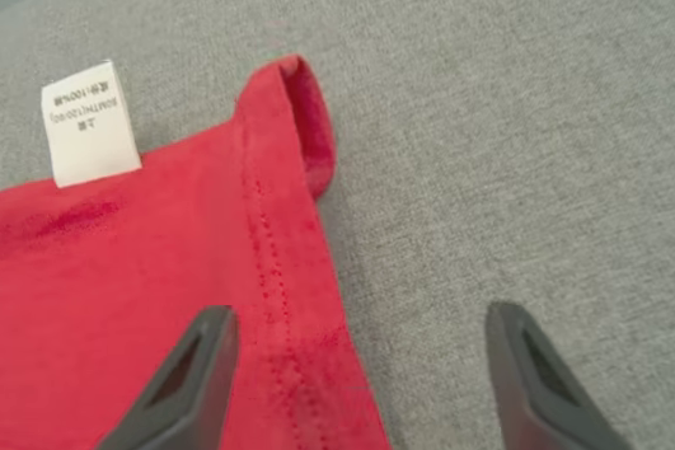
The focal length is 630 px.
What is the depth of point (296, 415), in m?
0.131
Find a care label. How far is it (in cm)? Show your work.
Location: (92, 122)
Edge pixels: (73, 75), (99, 178)
Size in pixels = sqrt((99 - 73)**2 + (178 - 75)**2) = 106 px
Actual size ~ 3.2 cm
Depth = focal length * actual size / size in pixels = 630 * 3.2 / 106 = 19.0 cm
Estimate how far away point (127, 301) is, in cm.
17.0
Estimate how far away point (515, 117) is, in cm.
16.7
